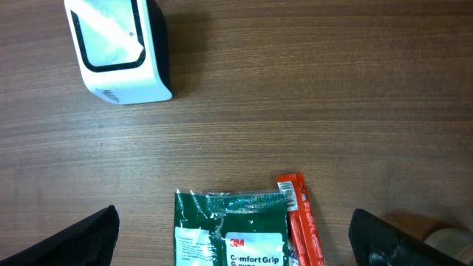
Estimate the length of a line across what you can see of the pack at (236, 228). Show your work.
Actual span ≈ 13.2 cm
Edges: (174, 228), (287, 228)
Span in pixels = 287 - 174 = 113 px
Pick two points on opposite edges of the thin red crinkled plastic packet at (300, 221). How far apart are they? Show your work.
Actual span ≈ 2.6 cm
Edges: (289, 224), (312, 218)
Span in pixels = √((312 - 289)² + (224 - 218)²) = 24 px
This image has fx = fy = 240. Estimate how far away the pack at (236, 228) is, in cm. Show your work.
Distance from the camera = focal length × actual span / span in pixels = 240 × 13.2 / 113 = 28.0 cm
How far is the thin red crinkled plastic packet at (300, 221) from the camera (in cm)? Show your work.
Distance from the camera = focal length × actual span / span in pixels = 240 × 2.6 / 24 = 26.0 cm
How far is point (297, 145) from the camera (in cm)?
28.4
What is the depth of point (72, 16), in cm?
24.4
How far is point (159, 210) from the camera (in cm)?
30.0
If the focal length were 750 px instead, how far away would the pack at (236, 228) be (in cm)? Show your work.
Distance from the camera = focal length × actual span / span in pixels = 750 × 13.2 / 113 = 87.6 cm
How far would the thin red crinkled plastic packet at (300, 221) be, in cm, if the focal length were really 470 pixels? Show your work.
Distance from the camera = focal length × actual span / span in pixels = 470 × 2.6 / 24 = 50.9 cm
